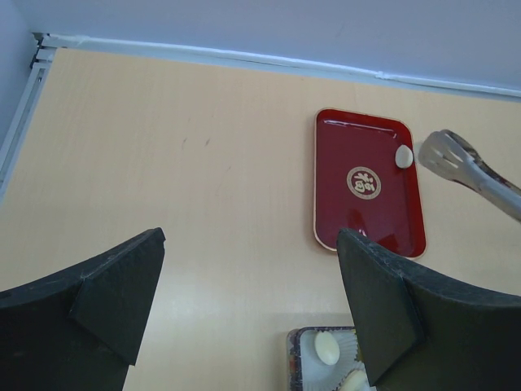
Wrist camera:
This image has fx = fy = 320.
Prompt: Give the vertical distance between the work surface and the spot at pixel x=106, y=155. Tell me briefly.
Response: Its height is 0.0 cm.

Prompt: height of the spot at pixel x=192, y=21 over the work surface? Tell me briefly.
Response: Its height is 4.8 cm.

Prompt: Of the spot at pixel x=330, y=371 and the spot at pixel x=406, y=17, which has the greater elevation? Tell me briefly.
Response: The spot at pixel x=406, y=17 is higher.

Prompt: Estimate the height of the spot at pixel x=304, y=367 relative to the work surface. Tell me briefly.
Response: It's 2.0 cm up.

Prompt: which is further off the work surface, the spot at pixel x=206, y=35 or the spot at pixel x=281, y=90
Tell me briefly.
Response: The spot at pixel x=206, y=35 is higher.

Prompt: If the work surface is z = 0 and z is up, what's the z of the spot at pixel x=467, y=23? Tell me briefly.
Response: Its height is 11.4 cm.

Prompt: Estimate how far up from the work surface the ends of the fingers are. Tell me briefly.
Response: The drop is 26.6 cm.

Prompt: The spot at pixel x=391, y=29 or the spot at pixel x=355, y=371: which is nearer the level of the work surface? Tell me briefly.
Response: It's the spot at pixel x=355, y=371.

